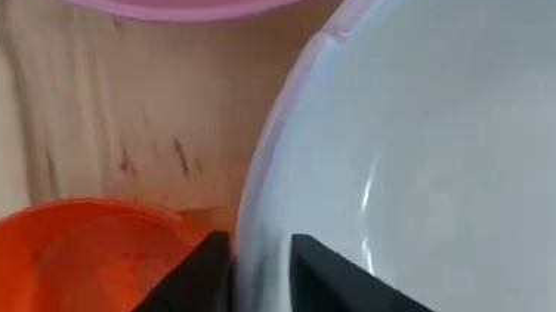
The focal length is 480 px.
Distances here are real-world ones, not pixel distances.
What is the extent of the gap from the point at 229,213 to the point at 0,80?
0.104 metres

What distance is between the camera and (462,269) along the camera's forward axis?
14.9 cm

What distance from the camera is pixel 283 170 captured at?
0.333 feet

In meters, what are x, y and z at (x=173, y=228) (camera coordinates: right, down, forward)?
(-0.040, 0.027, 0.179)

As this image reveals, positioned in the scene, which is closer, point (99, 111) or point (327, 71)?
point (327, 71)

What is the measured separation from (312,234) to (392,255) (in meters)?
0.034

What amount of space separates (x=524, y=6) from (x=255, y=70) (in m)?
0.089

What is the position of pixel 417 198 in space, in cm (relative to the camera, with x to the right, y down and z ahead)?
(3.8, 1.2, 14.1)

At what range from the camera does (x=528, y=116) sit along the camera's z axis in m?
0.145

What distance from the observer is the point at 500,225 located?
151mm

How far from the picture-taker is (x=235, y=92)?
0.602 feet

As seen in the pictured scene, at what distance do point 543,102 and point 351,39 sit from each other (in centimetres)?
7.3

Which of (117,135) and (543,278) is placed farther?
(117,135)

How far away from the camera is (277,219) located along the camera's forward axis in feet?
0.339

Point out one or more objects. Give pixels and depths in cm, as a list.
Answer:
- pale grey bowl (482, 132): 14.3 cm

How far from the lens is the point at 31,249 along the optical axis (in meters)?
0.177

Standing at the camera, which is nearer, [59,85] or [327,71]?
[327,71]

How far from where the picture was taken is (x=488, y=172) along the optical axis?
0.147 m
